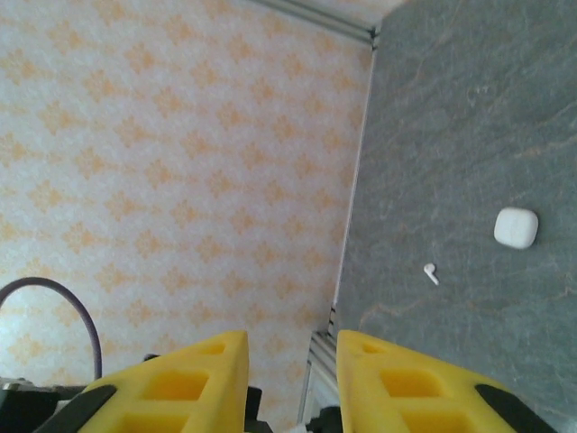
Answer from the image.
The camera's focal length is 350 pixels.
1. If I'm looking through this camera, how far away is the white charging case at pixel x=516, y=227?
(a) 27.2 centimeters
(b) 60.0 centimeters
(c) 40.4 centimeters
c
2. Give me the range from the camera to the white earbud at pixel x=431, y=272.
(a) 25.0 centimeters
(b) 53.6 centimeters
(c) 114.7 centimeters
b
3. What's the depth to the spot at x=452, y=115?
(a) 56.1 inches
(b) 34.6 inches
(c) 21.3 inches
c
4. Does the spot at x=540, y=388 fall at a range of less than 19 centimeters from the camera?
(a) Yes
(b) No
b
